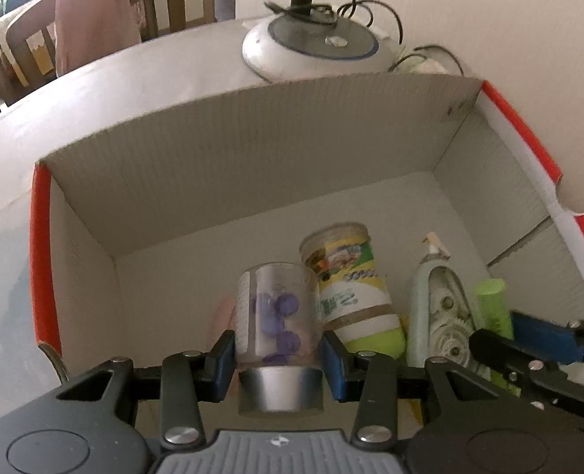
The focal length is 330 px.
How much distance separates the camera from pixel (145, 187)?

The depth is 15.9 centimeters.

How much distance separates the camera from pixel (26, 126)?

The depth is 25.7 centimeters.

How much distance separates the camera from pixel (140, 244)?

The depth is 19.7 centimeters.

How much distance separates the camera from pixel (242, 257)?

The depth is 21.0 centimeters.

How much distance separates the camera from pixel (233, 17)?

The depth is 175.0 centimeters.

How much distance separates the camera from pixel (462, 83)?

The depth is 17.8 centimeters.

